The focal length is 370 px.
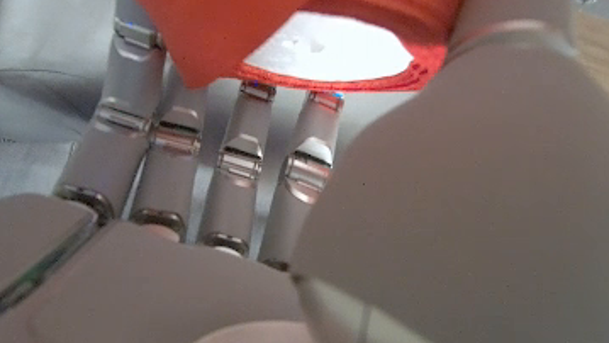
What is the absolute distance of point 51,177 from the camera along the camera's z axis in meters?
0.44

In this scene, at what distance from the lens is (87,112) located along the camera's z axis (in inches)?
17.61

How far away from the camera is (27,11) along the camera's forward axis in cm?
43.3

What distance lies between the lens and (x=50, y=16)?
0.44 meters

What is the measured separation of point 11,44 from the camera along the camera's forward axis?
0.43 meters

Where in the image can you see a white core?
(328, 48)

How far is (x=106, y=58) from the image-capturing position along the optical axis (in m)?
0.45

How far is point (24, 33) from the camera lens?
17.07 inches

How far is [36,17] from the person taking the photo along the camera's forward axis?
435 millimetres
